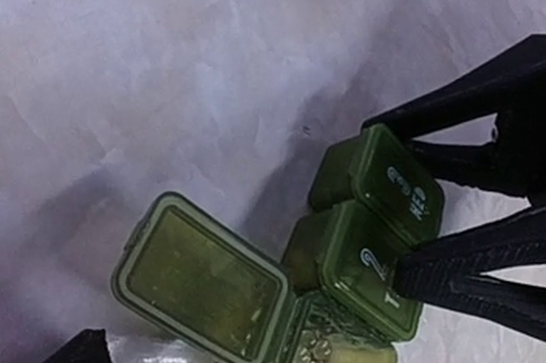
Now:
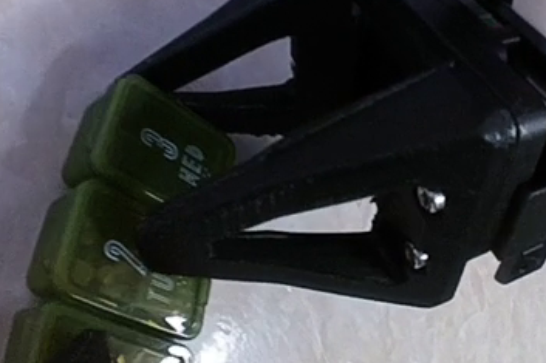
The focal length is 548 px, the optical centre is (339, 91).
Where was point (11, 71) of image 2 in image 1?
[214, 91]
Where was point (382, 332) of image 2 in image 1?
out of view
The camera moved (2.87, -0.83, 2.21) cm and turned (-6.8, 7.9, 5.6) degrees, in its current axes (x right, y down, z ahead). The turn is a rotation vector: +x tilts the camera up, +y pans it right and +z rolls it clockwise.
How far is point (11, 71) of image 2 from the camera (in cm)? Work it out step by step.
In image 1: (214, 91)
Lens distortion: too large to triangulate
Depth by eye ≈ 12.8 cm
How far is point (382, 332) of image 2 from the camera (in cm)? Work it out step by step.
In image 1: out of view, so can't triangulate
Depth by eye ≈ 20.7 cm
